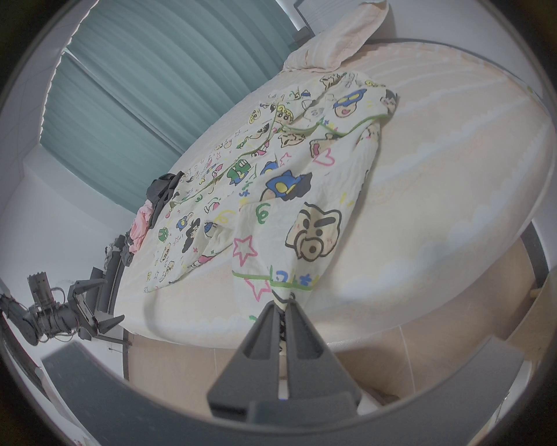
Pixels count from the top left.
[request] What is the distance between the camera and the surface at (372, 229)? Answer in centimeters.
[reply] That's 10.2 cm.
[request] Give me the range from the camera to the surface at (229, 269). Answer in centimeters.
[reply] Roughly 16.3 cm.
[request] how far away is the surface at (229, 269) from the surface at (329, 211)
Answer in centimeters.
[reply] roughly 12.5 cm
[request] So how far away from us is the surface at (329, 211) in this picture? Answer in centimeters.
[reply] About 10.5 cm from the camera.
[request] Of the two, the surface at (287, 139) and the surface at (365, 344), which is closest to the camera?
[reply] Closer: the surface at (365, 344)
[request] Please report the distance between the lens and the surface at (290, 220). Answer in centimeters.
[reply] Somewhere near 11.6 cm.
